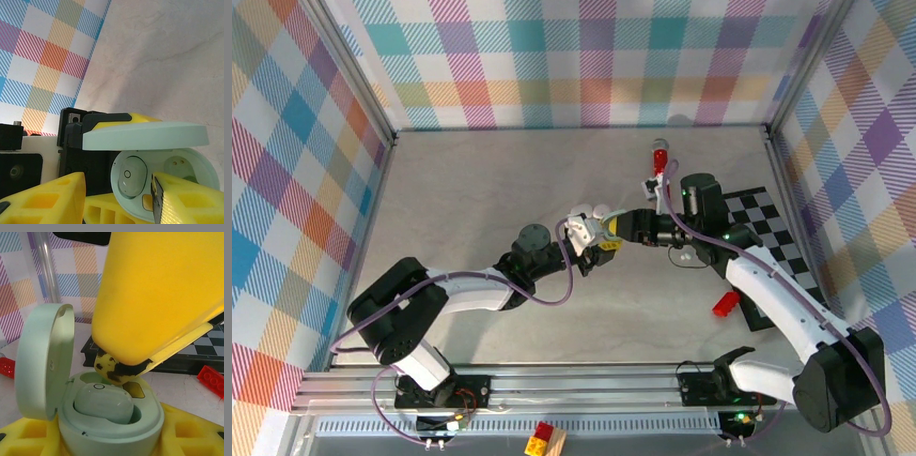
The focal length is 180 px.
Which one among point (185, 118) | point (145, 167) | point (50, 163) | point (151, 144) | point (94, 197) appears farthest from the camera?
point (185, 118)

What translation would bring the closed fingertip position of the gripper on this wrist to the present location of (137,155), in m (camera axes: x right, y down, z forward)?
(0.012, -0.011, 0.011)

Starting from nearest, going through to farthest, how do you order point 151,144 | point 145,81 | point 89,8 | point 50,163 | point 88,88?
point 151,144
point 50,163
point 145,81
point 88,88
point 89,8

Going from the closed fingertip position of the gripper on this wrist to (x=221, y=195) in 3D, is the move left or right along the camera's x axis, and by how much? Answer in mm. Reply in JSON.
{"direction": "right", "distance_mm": 37}

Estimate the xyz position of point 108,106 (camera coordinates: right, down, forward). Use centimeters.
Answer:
(-1.0, -1.6, 53.6)

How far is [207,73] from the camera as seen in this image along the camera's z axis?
1.022ft

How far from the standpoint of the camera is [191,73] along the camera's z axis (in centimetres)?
33.8

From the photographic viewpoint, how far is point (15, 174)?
10.7 centimetres

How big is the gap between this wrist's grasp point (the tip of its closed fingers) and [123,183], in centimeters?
1.4

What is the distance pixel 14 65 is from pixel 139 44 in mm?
445

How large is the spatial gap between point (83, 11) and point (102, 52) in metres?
0.206

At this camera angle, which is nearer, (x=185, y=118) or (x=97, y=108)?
(x=185, y=118)

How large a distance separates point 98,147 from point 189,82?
306mm

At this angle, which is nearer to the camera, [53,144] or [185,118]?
[53,144]

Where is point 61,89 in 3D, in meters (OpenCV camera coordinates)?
(-0.207, -0.092, 0.752)

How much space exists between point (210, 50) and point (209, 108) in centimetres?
10.6

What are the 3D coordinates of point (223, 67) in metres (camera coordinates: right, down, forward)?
(0.180, -0.073, 0.292)

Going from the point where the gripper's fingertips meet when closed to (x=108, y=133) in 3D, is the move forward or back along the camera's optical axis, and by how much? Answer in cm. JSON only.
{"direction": "back", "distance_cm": 1.7}

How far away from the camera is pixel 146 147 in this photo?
6.5cm

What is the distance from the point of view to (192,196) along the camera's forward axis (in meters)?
0.069

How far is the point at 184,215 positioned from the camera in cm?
5.5

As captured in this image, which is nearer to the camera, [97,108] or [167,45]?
[167,45]

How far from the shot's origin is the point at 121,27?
585 millimetres

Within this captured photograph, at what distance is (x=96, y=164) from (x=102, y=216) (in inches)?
1.84

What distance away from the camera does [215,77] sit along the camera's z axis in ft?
0.980

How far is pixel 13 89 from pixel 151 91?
0.513 metres

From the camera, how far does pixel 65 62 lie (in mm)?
731
